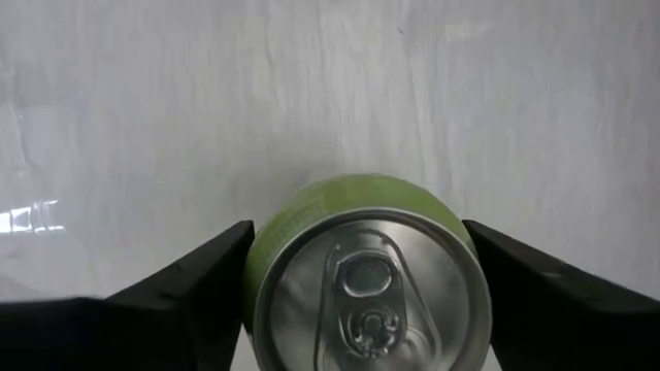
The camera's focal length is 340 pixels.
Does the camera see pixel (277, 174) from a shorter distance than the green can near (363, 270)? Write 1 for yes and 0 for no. 0
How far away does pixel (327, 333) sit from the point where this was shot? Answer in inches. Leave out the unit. 3.2
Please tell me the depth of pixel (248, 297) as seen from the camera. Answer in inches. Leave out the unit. 3.2
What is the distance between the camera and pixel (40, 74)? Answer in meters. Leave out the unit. 0.188
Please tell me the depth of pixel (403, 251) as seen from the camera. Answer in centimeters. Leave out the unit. 8.0
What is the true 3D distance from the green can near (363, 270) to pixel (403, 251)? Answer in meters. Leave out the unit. 0.011
